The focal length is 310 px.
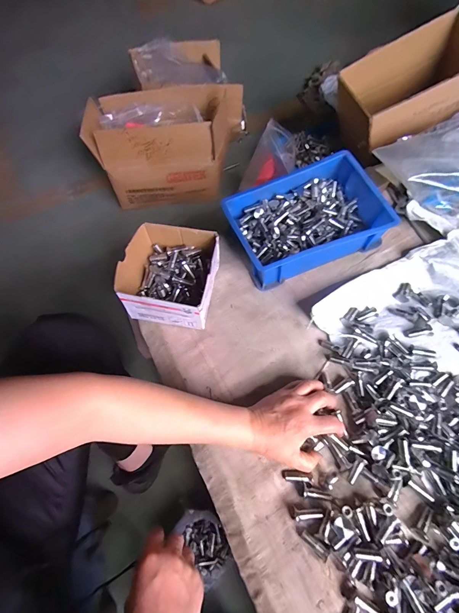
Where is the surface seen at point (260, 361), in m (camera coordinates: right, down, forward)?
(0.049, 0.086, 0.485)

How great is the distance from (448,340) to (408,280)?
0.408 feet

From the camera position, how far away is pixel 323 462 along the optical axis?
16.21 inches

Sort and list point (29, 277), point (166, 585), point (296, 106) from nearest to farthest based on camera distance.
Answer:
point (166, 585), point (29, 277), point (296, 106)

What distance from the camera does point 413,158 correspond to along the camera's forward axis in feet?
1.84

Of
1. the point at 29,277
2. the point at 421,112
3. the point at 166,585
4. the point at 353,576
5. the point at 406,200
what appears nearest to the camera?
the point at 166,585

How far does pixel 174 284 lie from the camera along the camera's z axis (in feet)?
1.70

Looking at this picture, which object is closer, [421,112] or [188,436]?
[188,436]

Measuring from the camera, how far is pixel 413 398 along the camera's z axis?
16.57 inches

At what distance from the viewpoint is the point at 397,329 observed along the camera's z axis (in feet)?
1.63

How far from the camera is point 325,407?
419 millimetres

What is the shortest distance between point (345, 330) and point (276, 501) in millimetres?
272

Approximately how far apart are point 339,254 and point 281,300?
0.14 metres

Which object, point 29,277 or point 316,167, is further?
point 29,277

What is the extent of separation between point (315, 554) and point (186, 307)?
1.132 ft

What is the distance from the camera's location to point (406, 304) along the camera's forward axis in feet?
1.72

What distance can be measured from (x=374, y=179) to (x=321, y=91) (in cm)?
98.2

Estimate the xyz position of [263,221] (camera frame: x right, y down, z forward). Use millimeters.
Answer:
(63, -155, 563)

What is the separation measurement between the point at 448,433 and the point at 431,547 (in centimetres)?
13.5

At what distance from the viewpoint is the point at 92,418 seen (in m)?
0.29

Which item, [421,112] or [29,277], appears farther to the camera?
[29,277]

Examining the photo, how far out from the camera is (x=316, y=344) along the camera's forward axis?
497 mm

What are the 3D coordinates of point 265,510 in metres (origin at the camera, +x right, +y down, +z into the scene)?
(0.046, 0.258, 0.388)
